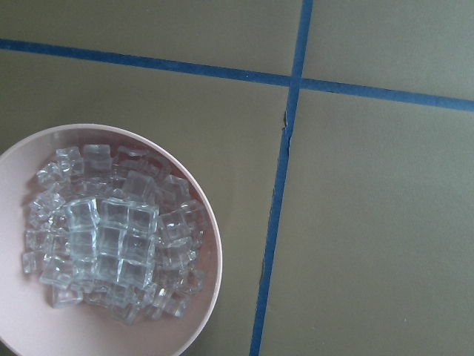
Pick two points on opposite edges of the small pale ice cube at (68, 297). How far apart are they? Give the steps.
Physical size ≈ 2.7 cm
Edge pixels: (52, 297), (82, 297)
Size in pixels = 82 − 52 = 30 px
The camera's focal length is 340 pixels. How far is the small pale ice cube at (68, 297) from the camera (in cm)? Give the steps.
Distance from the camera = focal length × physical size ÷ size in pixels = 340 × 2.7 ÷ 30 = 30.6 cm
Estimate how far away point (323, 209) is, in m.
0.347
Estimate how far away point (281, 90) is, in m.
0.338
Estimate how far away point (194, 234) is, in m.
0.299
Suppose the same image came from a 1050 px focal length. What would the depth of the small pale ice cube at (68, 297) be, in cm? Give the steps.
Distance from the camera = focal length × physical size ÷ size in pixels = 1050 × 2.7 ÷ 30 = 94.5 cm
